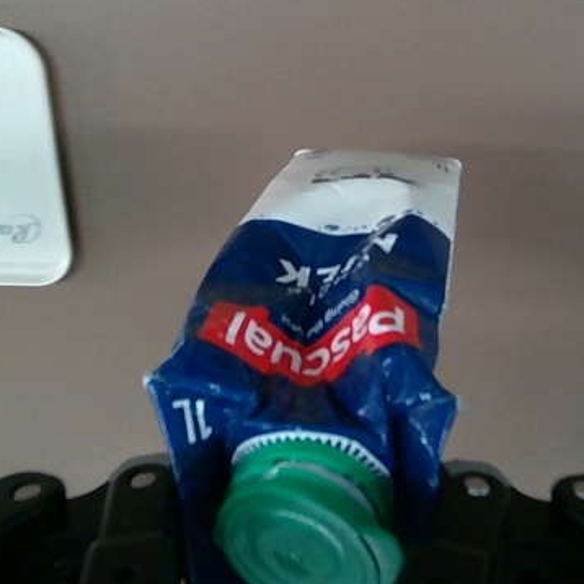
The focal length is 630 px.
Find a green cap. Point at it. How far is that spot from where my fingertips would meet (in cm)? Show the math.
Where the fingertips would meet: pixel (316, 431), depth: about 16.4 cm
Green cap: pixel (305, 516), depth: about 10.2 cm
Ahead = object depth - fingertip depth = 10.2 - 16.4 = -6.2 cm
Right of the fingertips: about 0.2 cm
Down from the fingertips: about -0.9 cm
Distance = sqrt(ahead^2 + right^2 + down^2) = sqrt((-6.2)^2 + 0.2^2 + (-0.9)^2) = 6.3 cm
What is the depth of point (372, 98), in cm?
50.0
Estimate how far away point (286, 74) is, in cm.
49.5
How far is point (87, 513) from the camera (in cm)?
11.1
